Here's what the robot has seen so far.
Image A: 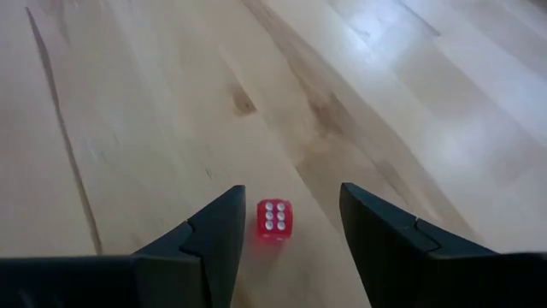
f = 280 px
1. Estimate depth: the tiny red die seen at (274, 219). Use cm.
10.5
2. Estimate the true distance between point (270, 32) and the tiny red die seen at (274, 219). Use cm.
12.1
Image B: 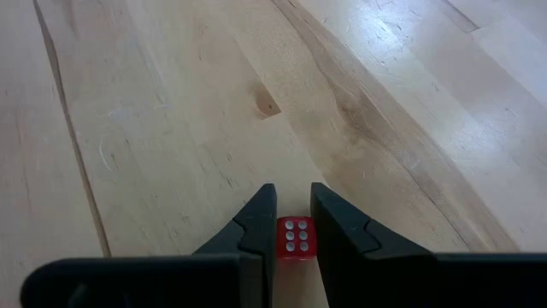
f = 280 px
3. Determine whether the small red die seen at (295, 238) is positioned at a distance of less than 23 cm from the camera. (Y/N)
Y.
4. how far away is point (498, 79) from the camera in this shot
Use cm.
15.6
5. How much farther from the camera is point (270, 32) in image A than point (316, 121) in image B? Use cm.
4.2
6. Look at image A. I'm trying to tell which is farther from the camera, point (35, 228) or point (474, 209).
point (474, 209)
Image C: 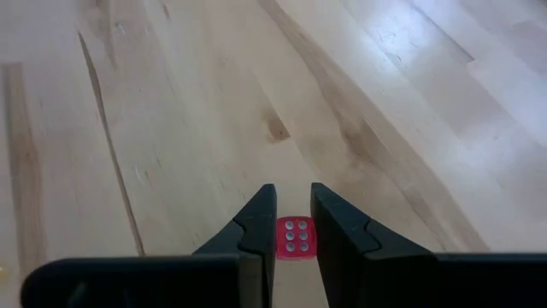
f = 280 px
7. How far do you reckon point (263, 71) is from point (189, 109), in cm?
5.0
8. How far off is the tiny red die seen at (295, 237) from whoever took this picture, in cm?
9.8
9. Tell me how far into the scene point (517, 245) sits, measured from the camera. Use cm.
13.2
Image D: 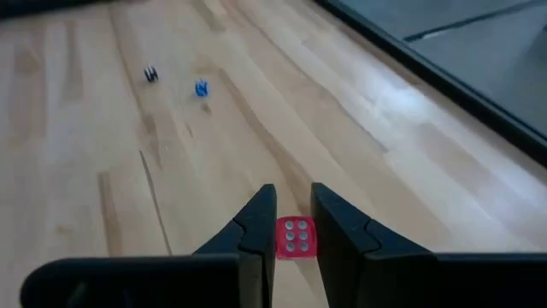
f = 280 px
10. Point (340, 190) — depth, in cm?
26.3
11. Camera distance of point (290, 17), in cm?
48.4
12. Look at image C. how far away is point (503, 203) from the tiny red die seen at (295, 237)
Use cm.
11.9
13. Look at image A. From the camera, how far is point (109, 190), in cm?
11.6
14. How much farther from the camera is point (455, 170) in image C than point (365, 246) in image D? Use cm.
8.8
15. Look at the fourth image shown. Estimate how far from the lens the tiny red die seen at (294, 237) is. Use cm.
9.8
